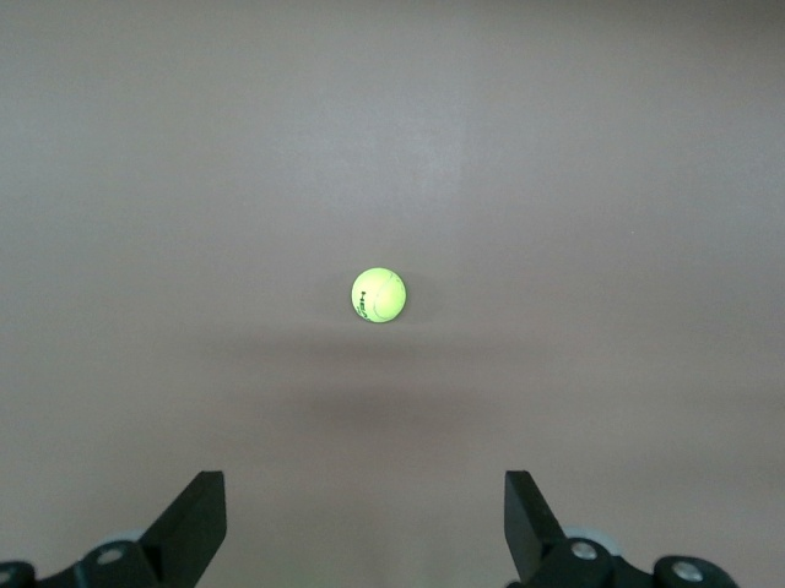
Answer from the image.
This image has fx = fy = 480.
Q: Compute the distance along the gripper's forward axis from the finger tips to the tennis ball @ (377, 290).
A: 39.6 cm
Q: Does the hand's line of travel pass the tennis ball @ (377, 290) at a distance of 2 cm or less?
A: No
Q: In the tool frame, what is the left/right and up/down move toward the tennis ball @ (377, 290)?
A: Left 1.3 cm / up 3.7 cm
